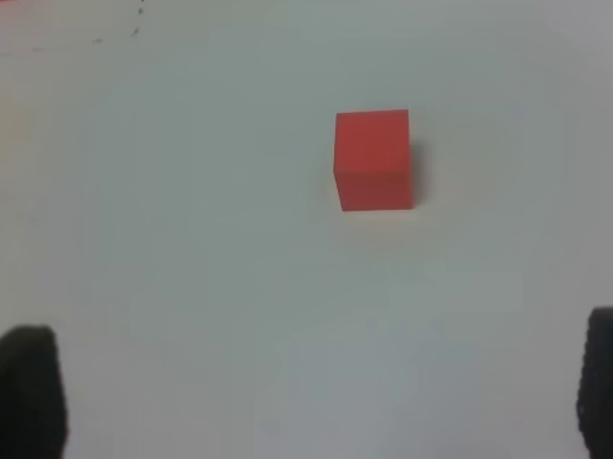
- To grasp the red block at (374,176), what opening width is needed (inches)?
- 1.6 inches
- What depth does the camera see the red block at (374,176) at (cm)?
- 39.5 centimeters
